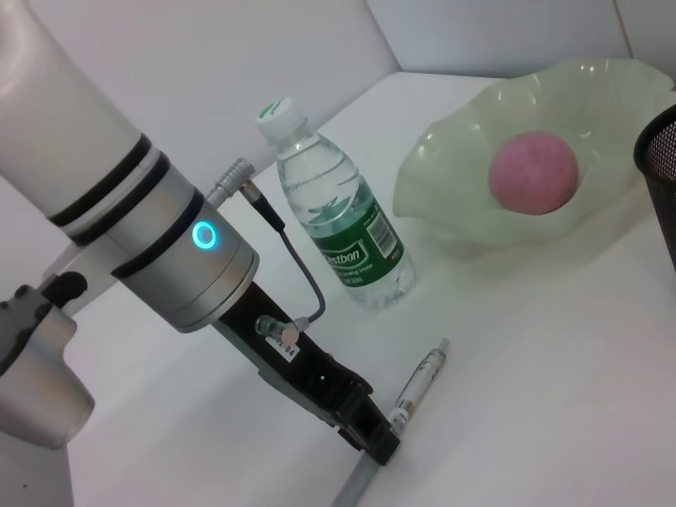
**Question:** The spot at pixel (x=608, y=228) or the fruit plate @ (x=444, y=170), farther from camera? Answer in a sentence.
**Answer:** Of the spot at pixel (x=608, y=228) and the fruit plate @ (x=444, y=170), the more distant from the viewpoint is the fruit plate @ (x=444, y=170).

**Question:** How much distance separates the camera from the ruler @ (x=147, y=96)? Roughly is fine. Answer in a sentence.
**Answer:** I don't see any ruler in this image.

